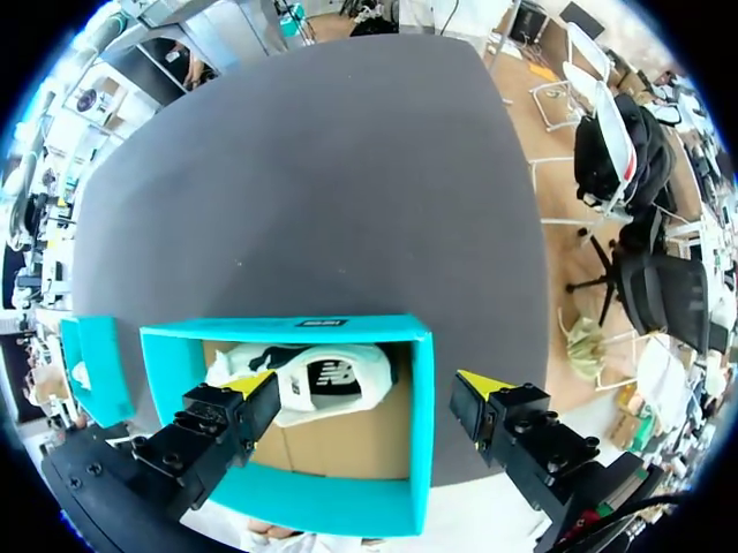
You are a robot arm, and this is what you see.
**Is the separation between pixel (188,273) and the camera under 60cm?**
Yes.

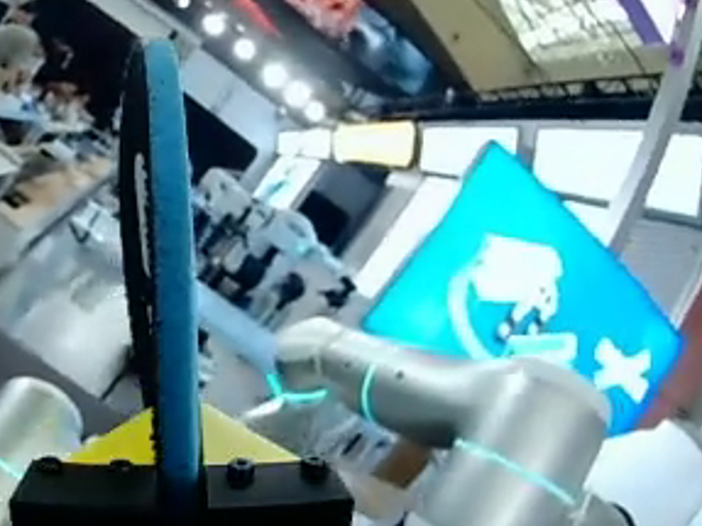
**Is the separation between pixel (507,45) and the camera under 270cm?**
No.

